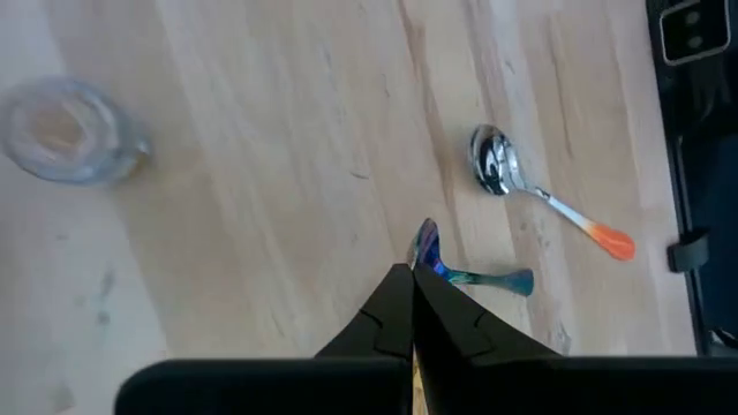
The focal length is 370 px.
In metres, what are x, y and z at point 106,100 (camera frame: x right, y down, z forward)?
(-0.131, -0.054, 0.182)

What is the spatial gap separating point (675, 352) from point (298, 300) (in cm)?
39.8

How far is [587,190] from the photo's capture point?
0.313m

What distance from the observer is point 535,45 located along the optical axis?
0.916ft

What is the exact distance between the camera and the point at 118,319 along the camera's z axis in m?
0.191

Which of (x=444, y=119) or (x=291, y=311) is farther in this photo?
(x=444, y=119)

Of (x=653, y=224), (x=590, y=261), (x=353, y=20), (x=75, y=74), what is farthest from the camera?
(x=653, y=224)

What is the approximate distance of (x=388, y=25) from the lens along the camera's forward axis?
234mm

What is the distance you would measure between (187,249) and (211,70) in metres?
0.097

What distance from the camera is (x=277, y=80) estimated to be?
212 millimetres

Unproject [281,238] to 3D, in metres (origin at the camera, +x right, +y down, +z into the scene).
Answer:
(-0.053, 0.016, 0.220)

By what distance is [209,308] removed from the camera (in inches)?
8.17

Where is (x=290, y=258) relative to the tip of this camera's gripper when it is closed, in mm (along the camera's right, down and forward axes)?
(-59, 9, 113)

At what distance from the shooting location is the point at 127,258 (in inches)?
7.50

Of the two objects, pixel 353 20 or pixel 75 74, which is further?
pixel 353 20

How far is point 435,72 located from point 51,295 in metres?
0.249

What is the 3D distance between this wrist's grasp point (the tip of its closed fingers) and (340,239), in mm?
128

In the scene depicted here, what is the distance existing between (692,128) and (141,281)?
0.445m

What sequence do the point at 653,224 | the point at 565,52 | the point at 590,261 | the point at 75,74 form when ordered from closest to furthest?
the point at 75,74, the point at 565,52, the point at 590,261, the point at 653,224

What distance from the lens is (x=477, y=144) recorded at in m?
0.251

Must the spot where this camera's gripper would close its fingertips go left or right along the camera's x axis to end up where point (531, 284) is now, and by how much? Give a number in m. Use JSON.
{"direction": "right", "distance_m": 0.115}

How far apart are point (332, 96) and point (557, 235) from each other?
0.696ft

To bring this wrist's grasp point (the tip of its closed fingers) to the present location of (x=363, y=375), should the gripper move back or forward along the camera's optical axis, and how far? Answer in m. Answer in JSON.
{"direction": "back", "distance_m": 0.075}

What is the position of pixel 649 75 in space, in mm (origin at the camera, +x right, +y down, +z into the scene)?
(249, -122, 331)

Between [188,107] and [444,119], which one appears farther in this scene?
[444,119]

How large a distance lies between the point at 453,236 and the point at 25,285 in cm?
24.1

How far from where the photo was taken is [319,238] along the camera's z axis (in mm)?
229
